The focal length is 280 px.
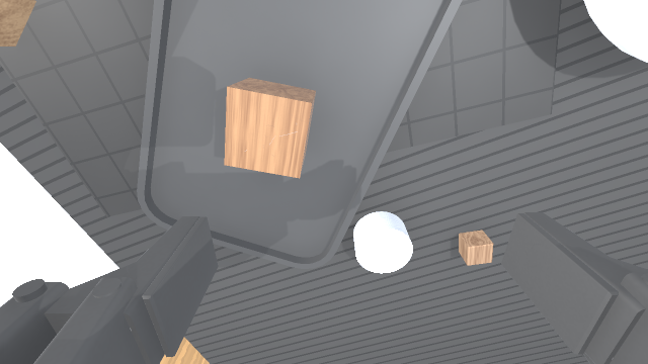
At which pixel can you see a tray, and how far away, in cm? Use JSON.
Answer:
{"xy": [291, 49], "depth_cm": 17.9}

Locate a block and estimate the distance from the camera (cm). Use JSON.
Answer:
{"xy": [267, 126], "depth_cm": 15.6}

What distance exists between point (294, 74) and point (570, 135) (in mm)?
202

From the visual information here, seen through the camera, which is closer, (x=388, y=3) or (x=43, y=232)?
(x=388, y=3)

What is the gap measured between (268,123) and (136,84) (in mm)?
111

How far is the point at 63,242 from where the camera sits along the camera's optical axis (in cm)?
104.8

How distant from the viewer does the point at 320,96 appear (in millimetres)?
191

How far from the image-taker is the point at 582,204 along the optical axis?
22.9cm

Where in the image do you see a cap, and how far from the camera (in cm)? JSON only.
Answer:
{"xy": [382, 243], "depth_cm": 22.0}

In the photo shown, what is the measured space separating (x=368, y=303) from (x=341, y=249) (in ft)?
0.242

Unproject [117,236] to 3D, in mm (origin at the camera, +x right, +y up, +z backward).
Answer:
(-184, -48, -253)

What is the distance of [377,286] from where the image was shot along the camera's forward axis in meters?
0.273

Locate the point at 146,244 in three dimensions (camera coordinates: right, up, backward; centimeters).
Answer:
(-16.1, -5.6, -25.7)

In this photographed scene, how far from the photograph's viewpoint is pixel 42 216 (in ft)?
3.284

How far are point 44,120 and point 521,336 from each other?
47.2 cm

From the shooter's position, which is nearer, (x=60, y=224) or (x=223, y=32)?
(x=223, y=32)

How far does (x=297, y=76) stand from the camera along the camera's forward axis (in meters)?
0.186

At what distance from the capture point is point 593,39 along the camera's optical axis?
0.177 metres

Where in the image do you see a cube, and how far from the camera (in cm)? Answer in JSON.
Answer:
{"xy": [475, 248], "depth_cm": 22.6}

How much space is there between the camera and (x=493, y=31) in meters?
0.175

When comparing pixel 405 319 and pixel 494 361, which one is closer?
pixel 405 319
